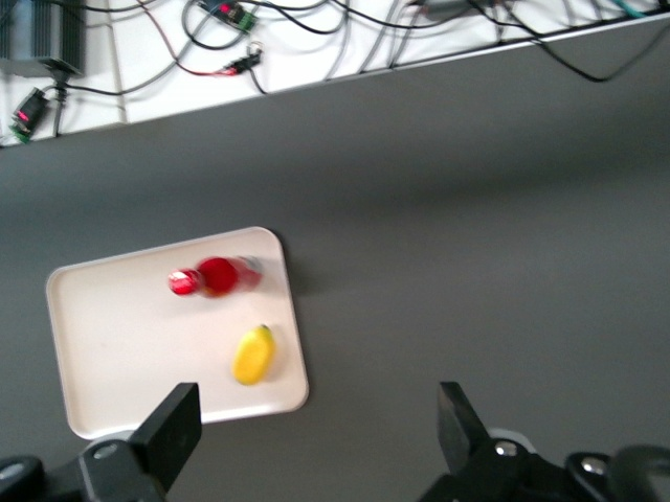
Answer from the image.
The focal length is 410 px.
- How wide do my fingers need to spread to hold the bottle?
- 1.8 inches
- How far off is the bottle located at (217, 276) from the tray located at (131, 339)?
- 8.9 inches
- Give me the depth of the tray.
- 23.6 inches
